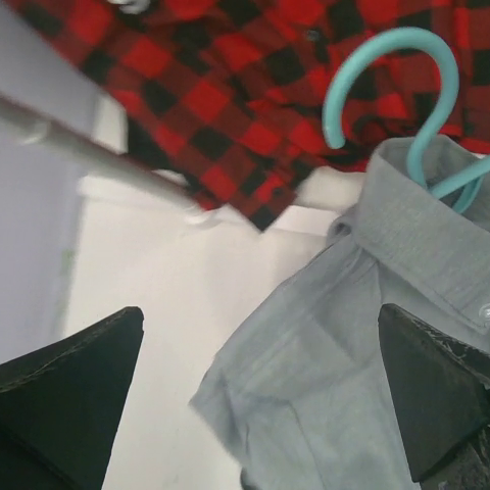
Q1. What lateral correction lines the TCP up with the collar at (440, 245)? Roughly is fine. Say it as you would aloud.
A1. right nine centimetres

Q2. How far does the hand have to reach forward to get level with the collar at (440, 245)? Roughly is fine. Say it as you would aloud.
A2. five centimetres

